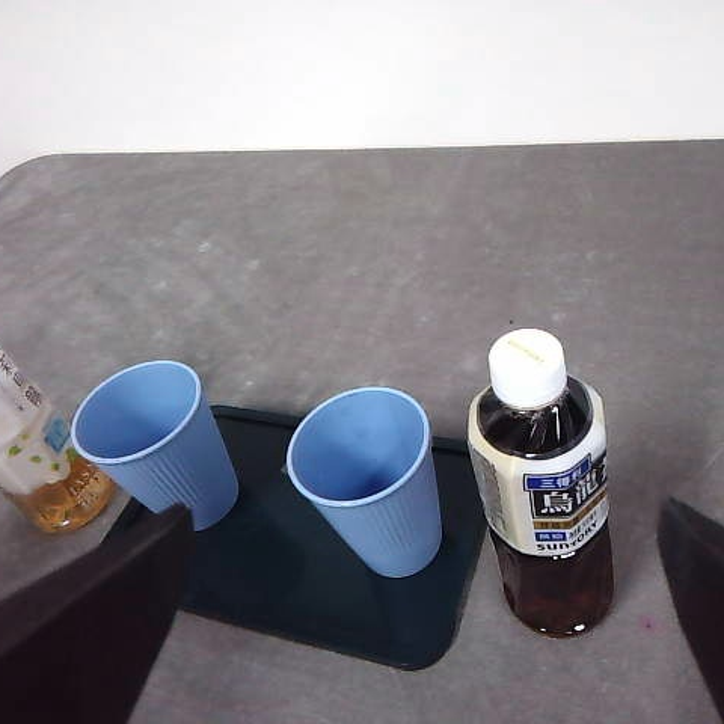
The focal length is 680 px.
### Test item: indicate whether the tray seen at column 270, row 569 is located left or right of the gripper.
Left

### In this picture, how far from the camera is the tray seen at column 270, row 569? [cm] Roughly is fine. Say it as you would aloud.
Forty-six centimetres

### In the wrist cam view, is the tray seen at column 270, row 569 up or down from where the gripper points, and by how much? [cm] Roughly is fine. Say it as you would aloud.
Down: twenty-two centimetres

### Tool tip moves 10 centimetres along its heading. Still short of the dark tea bottle seen at column 536, row 429 afterwards? Answer yes or no.
Yes

### How big is the gap between the gripper tips and the blue cup seen at column 144, row 426? [cm] Roughly is fine. Say it as you would aloud.
Forty centimetres

### What lateral offset separates the dark tea bottle seen at column 536, row 429 from the gripper's fingertips? [cm] Roughly is fine. Say it as you would aloud.
Right: five centimetres

